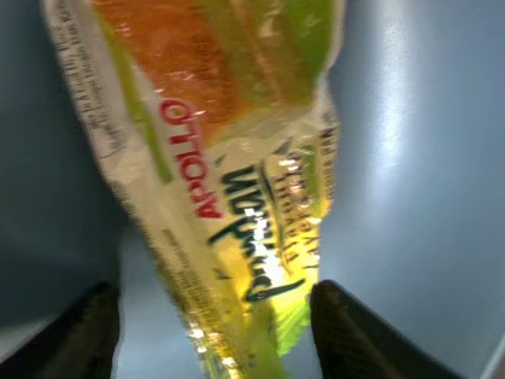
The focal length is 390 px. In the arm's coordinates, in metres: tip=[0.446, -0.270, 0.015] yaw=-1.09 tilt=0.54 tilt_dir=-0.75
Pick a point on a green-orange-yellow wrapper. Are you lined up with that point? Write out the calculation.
Green-orange-yellow wrapper: at (209, 126)
Where the gripper would land: (207, 301)
Offset right in the picture: about -0.001 m
Offset up in the picture: about 0.043 m
Picture right, in the arm's axes = (cos(yaw), sin(yaw)) = (cos(-1.09), sin(-1.09)) = (0.462, -0.887)
Picture up, in the arm's axes = (-sin(yaw), cos(yaw)) = (0.887, 0.462)
Move = offset right * picture right + offset up * picture up = -0.001 * (0.462, -0.887) + 0.043 * (0.887, 0.462) = (0.038, 0.021) m
New position = tip + move = (0.446, -0.270) + (0.038, 0.021) = (0.484, -0.249) m
Length of the move = sqrt(0.038^2 + 0.021^2) = 0.043 m
Lined up (within 0.02 m)? 0.043 >= 0.02, so no
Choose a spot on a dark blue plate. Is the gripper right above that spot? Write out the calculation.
Dark blue plate: at (450, 126)
Where the gripper would land: (207, 301)
Offset right in the picture: about 0.071 m
Offset up in the picture: about 0.039 m
Picture right, in the arm's axes = (cos(yaw), sin(yaw)) = (cos(-1.09), sin(-1.09)) = (0.462, -0.887)
Picture up, in the arm's axes = (-sin(yaw), cos(yaw)) = (0.887, 0.462)
Move = offset right * picture right + offset up * picture up = 0.071 * (0.462, -0.887) + 0.039 * (0.887, 0.462) = (0.067, -0.045) m
New position = tip + move = (0.446, -0.270) + (0.067, -0.045) = (0.513, -0.315) m
Length of the move = sqrt(0.067^2 + (-0.045)^2) = 0.081 m
Lined up (within 0.02 m)? 0.081 >= 0.02, so no
